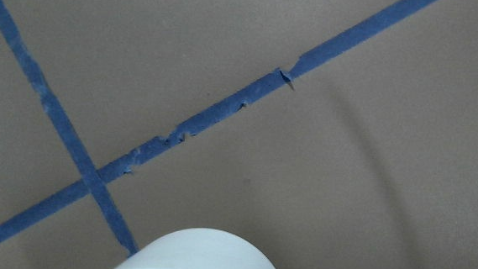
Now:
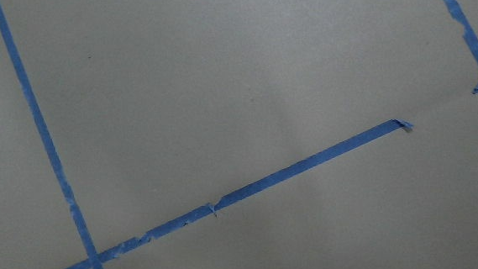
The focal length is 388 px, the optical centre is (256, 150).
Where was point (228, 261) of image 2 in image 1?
[319, 159]
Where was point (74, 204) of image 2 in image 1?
[47, 93]
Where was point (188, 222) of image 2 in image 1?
[246, 102]
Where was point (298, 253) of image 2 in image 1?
[436, 136]
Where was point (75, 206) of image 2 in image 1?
[49, 96]
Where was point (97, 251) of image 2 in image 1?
[96, 166]
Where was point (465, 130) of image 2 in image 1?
out of view
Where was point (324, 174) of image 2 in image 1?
[475, 0]
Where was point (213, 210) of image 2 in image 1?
[289, 78]
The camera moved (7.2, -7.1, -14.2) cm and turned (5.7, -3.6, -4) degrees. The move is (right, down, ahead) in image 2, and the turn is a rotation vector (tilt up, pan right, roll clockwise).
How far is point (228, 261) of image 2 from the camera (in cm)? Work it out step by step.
In image 1: (319, 159)
Lens distortion: small
With the camera's turn undone = (319, 159) rotated by (-5.7, 3.6, 4) degrees = (343, 204)
Disparity in x = 343 - 228 = 115 px
Pixels from centre = 343 - 256 = 87 px
Depth = (focal length * move right - pixels from centre * move ahead) / disparity = (388 * 7.2 - 87 * (-14.2)) / 115 = (2793.6 - (-1235.4)) / 115 = 4029 / 115 = 35.0 cm
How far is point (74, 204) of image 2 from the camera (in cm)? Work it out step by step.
In image 1: (47, 93)
Lens distortion: small
With the camera's turn undone = (47, 93) rotated by (-5.7, 3.6, 4) degrees = (82, 120)
Disparity in y = 120 - 204 = -84 px
Pixels from centre = 120 - 150 = -30 px
Depth = (focal length * move down - pixels from centre * move ahead) / disparity = (388 * (-7.1) - (-30) * (-14.2)) / (-84) = (-2754.8 - 426) / (-84) = -3180.8 / (-84) = 37.9 cm
